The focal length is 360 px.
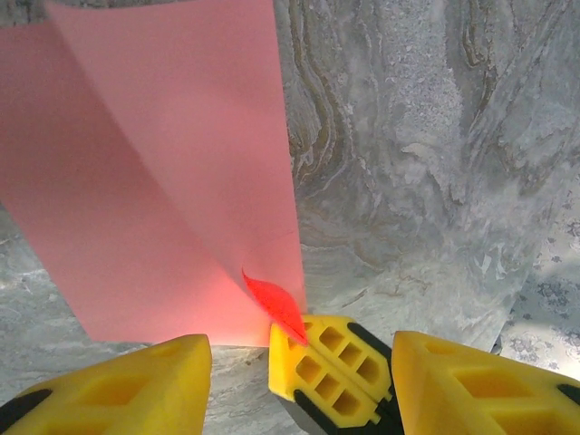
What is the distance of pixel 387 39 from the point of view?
170mm

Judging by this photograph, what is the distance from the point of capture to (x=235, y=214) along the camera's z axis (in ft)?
0.498

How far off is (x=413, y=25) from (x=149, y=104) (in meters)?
0.139

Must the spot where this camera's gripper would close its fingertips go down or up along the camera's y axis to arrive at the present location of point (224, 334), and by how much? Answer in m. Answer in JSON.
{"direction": "down", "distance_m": 0.023}

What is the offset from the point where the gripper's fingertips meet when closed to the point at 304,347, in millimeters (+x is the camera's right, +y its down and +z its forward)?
(4, 29, 84)

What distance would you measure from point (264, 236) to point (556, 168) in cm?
44.4

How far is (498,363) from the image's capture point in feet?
0.231

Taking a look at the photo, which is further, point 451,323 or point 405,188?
point 451,323

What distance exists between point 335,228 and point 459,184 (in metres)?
0.139

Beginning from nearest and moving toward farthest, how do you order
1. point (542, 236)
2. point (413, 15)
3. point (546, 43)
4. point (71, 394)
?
point (71, 394)
point (413, 15)
point (546, 43)
point (542, 236)

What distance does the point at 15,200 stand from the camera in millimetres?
100

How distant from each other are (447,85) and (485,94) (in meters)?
0.056

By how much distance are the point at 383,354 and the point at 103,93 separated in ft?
0.534

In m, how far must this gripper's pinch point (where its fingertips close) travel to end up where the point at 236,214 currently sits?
0.075

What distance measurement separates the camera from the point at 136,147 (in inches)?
4.56

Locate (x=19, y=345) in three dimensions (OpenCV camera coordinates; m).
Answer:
(-0.091, 0.042, 0.116)

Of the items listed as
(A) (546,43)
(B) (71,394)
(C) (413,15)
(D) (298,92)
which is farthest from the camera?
(A) (546,43)

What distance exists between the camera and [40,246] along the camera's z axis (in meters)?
0.109

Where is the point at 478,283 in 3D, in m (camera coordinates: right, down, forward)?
(0.215, 0.076, 0.413)

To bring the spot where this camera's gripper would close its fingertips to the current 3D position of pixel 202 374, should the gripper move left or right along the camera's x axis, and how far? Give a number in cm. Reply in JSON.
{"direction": "left", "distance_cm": 2.4}

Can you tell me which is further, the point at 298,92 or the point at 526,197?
the point at 526,197

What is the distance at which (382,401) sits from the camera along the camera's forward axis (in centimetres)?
16.4

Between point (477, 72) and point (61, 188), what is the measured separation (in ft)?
0.807

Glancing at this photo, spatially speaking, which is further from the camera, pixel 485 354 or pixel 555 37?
pixel 555 37

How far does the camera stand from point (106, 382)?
7.0 centimetres

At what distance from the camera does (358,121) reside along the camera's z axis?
7.04 inches

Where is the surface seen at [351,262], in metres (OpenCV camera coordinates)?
(0.036, 0.028, 0.223)
